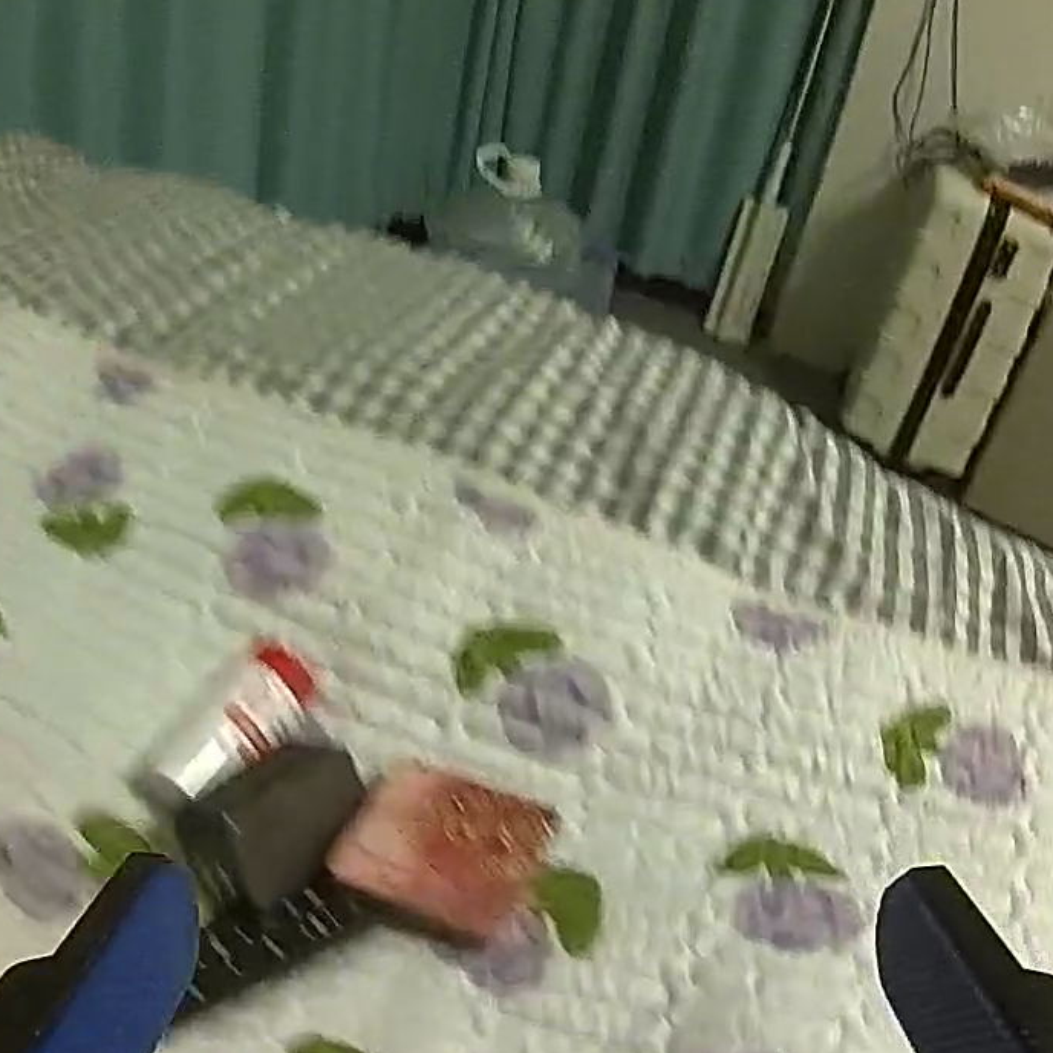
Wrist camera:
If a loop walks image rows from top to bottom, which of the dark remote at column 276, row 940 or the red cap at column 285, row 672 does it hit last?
The dark remote
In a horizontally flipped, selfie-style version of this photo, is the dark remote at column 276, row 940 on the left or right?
Right
